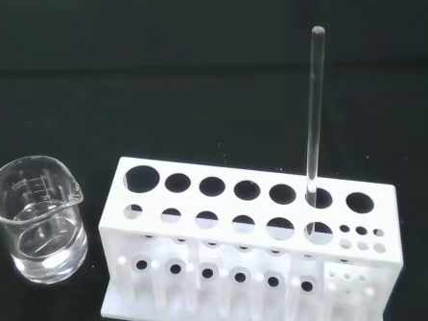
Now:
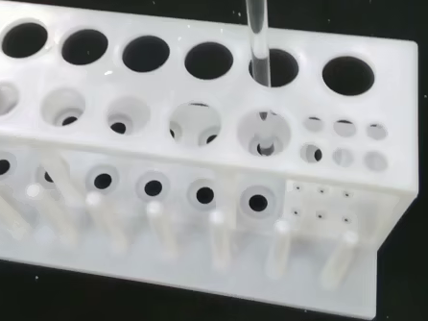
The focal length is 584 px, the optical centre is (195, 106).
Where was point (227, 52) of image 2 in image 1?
[292, 189]
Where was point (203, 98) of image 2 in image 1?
[282, 215]
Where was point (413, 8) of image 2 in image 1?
[390, 167]
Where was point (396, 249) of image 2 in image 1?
[394, 314]
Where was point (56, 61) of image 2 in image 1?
[197, 194]
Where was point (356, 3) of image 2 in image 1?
[354, 163]
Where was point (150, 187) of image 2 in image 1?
[238, 277]
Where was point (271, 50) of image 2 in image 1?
[317, 188]
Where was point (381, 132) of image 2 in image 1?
[380, 232]
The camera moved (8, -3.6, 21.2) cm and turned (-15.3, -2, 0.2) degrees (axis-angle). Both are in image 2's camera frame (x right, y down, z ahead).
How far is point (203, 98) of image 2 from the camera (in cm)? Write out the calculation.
Match in image 1: (282, 215)
Lens distortion: small
Without the rotation = (282, 215) rotated by (15.3, 2, -0.2) degrees = (302, 58)
Parallax in x = 302 − 203 = 99 px
Pixels from centre = 302 − 195 = 107 px
Depth = (focal length × move right − pixels from centre × move ahead) ÷ parallax = (584 × 8 − 107 × 21.2) ÷ 99 = (4672 − 2268.4) ÷ 99 = 2403.6 ÷ 99 = 24.3 cm
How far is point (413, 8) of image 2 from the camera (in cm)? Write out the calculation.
Match in image 1: (390, 167)
Lens distortion: small
Without the rotation = (390, 167) rotated by (15.3, 2, -0.2) degrees = (415, 9)
Parallax in x = 415 − 413 = 2 px, too small to triangulate
Depth ≈ 37.5 cm
